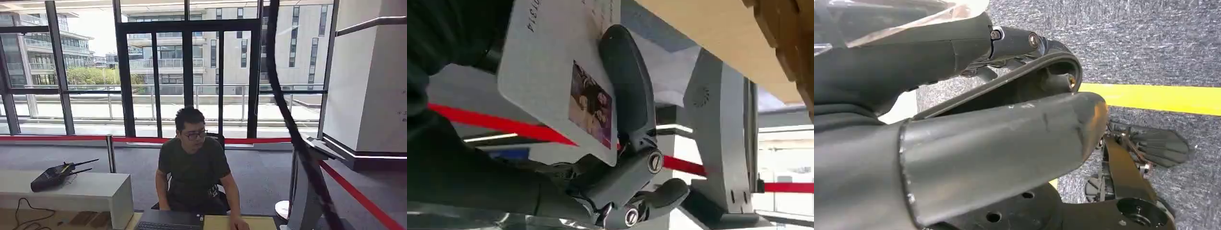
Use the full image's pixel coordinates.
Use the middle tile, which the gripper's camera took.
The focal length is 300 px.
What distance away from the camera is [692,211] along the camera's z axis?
1052 mm

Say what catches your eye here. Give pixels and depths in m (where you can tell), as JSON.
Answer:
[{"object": "grey sensor stand", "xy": [721, 139], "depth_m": 1.140}, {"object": "white ID card", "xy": [565, 51]}]

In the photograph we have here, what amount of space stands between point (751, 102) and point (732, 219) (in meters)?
0.678

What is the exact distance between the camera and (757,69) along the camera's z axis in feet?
1.266

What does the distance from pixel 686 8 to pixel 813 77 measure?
0.460ft

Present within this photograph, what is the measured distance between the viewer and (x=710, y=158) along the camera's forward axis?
116.2 cm

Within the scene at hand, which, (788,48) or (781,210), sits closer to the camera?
(788,48)

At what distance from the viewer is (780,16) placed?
0.140 m

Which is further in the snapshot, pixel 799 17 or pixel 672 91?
pixel 672 91

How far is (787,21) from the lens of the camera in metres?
0.147

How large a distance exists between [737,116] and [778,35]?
122.7 cm

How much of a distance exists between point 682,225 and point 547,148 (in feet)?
7.567

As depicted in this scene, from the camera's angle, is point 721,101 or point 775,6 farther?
point 721,101

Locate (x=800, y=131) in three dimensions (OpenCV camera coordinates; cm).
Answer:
(181.0, 16.1, 271.2)

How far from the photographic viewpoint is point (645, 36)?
183.4 centimetres

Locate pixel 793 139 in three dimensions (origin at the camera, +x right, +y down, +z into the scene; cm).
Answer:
(177.8, 23.9, 277.4)

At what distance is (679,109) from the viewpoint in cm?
308.5

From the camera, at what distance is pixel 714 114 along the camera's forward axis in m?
1.182
